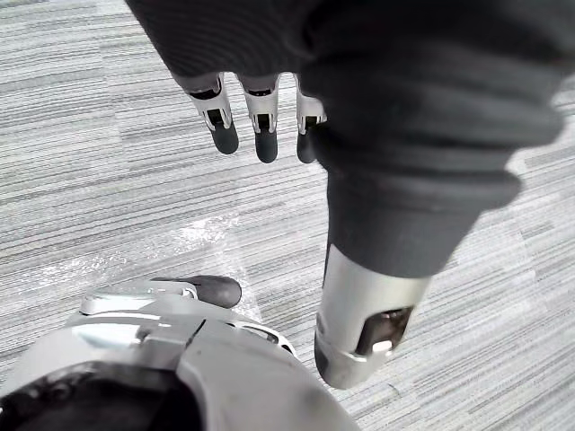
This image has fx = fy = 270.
Q: Between the spot at pixel (398,68) and the spot at pixel (147,99), what's closest to the camera?
A: The spot at pixel (398,68).
Q: distance from camera to the spot at pixel (22,190) (centimetres)?
A: 50.0 cm.
Q: The spot at pixel (260,367) or the spot at pixel (282,220): which one is farther away from the camera?
A: The spot at pixel (282,220).
Q: Measure the straight-line distance from the spot at pixel (147,99) to the spot at pixel (260,367). Answer in centimetres.
A: 62.1 cm.
Q: Who's farther from the camera here, the spot at pixel (185,143) or the spot at pixel (170,56)?
A: The spot at pixel (185,143).
